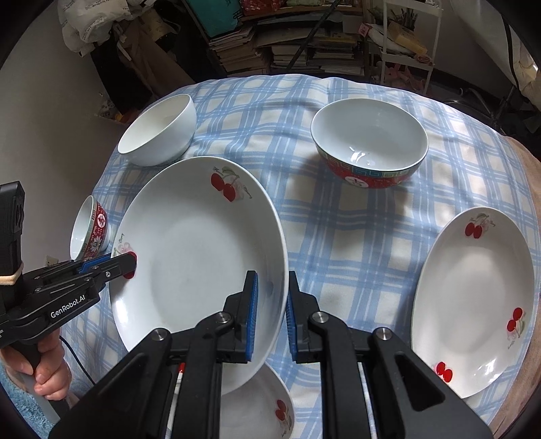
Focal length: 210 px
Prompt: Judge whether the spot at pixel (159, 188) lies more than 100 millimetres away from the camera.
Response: yes

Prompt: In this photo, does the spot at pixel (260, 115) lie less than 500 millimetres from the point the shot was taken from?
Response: yes

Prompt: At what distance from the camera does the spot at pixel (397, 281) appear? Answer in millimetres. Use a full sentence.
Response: The spot at pixel (397, 281) has a depth from the camera of 158 millimetres.

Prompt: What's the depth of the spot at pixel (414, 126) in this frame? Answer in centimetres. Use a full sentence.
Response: The camera is separated from the spot at pixel (414, 126) by 15.3 centimetres.

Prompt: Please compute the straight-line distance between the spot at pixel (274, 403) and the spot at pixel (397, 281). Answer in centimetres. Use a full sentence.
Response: A straight line from the spot at pixel (274, 403) to the spot at pixel (397, 281) would be 16.4 centimetres long.

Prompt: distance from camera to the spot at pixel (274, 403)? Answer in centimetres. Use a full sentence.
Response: The camera sees the spot at pixel (274, 403) at a depth of 14.5 centimetres.

